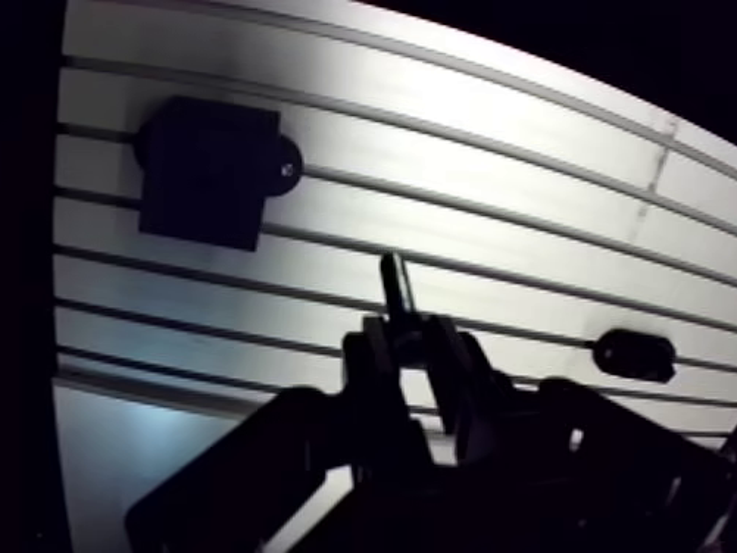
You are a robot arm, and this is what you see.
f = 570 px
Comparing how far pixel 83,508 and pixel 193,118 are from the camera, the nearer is pixel 193,118.
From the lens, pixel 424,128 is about 395 mm away.
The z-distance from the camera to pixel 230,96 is 361 mm.
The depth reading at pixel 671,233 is 456 mm.
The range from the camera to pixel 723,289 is 497 mm.
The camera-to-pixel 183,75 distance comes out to 356 mm.
